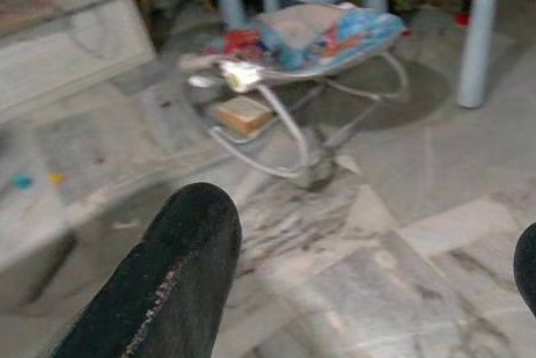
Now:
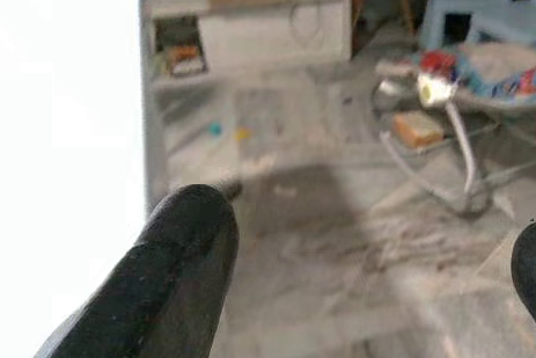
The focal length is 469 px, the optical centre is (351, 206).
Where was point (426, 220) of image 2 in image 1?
[279, 205]
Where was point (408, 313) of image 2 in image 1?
[287, 304]
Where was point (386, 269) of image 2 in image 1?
[254, 268]
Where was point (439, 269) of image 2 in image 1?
[305, 249]
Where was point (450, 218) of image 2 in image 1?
[302, 194]
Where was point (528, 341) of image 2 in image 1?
[402, 286]
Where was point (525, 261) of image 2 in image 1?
on the gripper
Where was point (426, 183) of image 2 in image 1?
[269, 168]
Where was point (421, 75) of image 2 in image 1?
[225, 63]
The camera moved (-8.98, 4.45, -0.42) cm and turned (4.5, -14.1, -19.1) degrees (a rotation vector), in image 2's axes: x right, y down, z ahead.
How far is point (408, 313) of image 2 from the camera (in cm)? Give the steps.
Match in image 1: (287, 304)
Lens distortion: small
Without the rotation = (287, 304) rotated by (-4.5, 14.1, 19.1) degrees = (366, 334)
Disparity in x = 366 - 408 = -42 px
Pixels from centre = 366 - 351 = 15 px
Depth = (focal length * move right - pixels from centre * move ahead) / disparity = (469 * (-8.98) - 15 * (-0.42)) / (-42) = (-4211.62 - (-6.3)) / (-42) = -4205.32 / (-42) = 100.1 cm
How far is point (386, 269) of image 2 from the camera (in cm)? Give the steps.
Match in image 1: (254, 268)
Lens distortion: small
Without the rotation = (254, 268) rotated by (-4.5, 14.1, 19.1) degrees = (348, 287)
Disparity in x = 348 - 386 = -38 px
Pixels from centre = 348 - 351 = -3 px
Depth = (focal length * move right - pixels from centre * move ahead) / disparity = (469 * (-8.98) - (-3) * (-0.42)) / (-38) = (-4211.62 - 1.26) / (-38) = -4212.88 / (-38) = 110.9 cm
